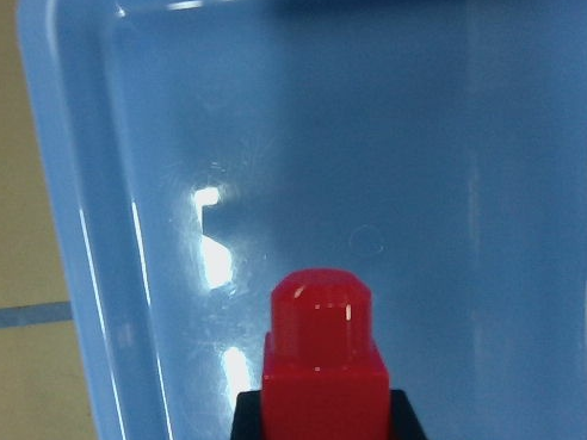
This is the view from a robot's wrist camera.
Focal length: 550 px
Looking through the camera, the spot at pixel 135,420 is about 0.255 m away.
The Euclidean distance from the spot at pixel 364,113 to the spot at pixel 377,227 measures 0.053 m.
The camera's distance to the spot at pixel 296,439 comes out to 0.137 m.
